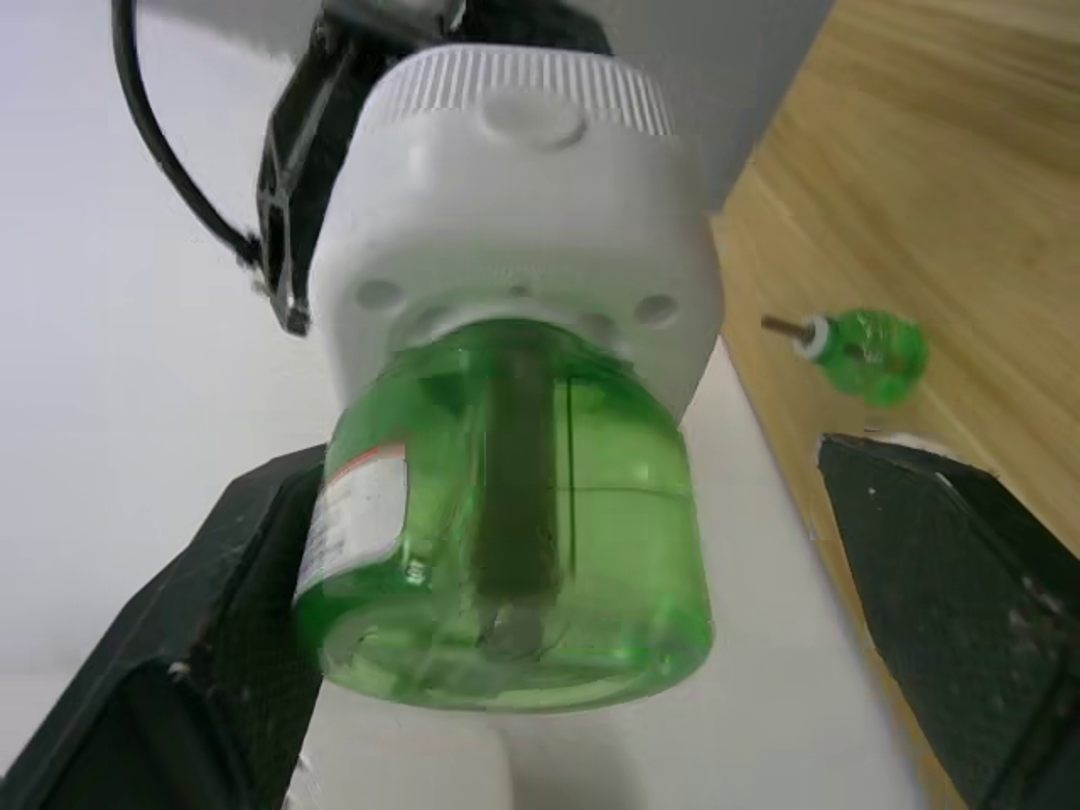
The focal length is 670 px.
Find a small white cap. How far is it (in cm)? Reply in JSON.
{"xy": [812, 350], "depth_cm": 31.0}
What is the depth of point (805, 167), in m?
0.46
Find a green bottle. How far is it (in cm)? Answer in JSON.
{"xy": [871, 353], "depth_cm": 30.4}
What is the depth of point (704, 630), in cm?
7.5
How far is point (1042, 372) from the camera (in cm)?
25.0
